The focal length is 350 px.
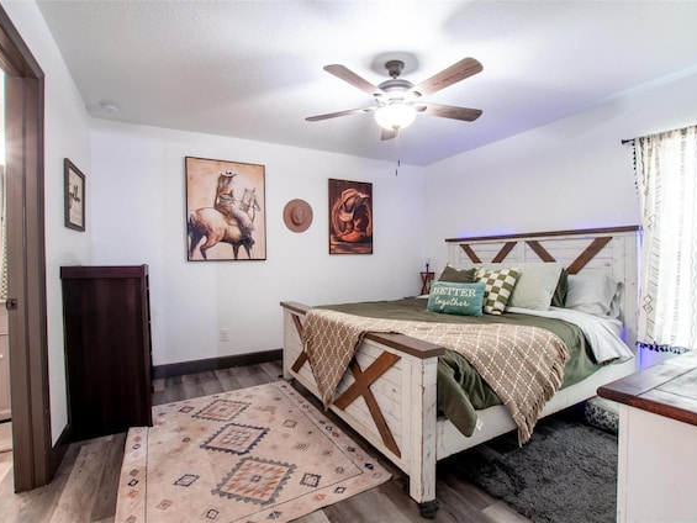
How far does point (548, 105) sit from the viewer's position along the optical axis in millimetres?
2920

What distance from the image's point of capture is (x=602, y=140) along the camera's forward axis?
9.56 ft

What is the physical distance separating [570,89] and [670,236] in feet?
4.35

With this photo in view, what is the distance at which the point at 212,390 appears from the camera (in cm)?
305

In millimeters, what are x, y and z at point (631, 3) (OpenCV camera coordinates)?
(1455, -1329, 1740)

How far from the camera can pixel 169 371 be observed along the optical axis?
3.42 metres

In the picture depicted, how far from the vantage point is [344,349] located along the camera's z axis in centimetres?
206

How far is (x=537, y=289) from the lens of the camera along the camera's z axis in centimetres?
281

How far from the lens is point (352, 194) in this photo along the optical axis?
436cm

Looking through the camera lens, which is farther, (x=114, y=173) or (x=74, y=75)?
(x=114, y=173)

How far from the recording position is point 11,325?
1.71 metres

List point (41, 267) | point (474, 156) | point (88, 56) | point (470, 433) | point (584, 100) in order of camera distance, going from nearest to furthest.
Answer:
point (470, 433), point (41, 267), point (88, 56), point (584, 100), point (474, 156)

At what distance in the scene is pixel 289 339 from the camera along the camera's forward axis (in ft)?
10.3

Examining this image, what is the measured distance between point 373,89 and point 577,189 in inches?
89.0

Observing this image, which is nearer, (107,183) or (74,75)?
(74,75)

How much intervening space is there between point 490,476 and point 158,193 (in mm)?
3538

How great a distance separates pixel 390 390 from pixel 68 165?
251 centimetres

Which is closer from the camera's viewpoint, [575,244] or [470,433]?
[470,433]

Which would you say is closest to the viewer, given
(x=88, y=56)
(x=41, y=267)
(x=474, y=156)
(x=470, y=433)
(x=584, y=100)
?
(x=470, y=433)

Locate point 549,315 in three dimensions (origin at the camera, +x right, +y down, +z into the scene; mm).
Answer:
(1494, 399, 2524)

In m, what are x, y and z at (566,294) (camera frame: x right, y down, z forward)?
(1.86, 0.28, 2.90)

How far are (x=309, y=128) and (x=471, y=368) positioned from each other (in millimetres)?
2722

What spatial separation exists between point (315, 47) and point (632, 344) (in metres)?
3.17
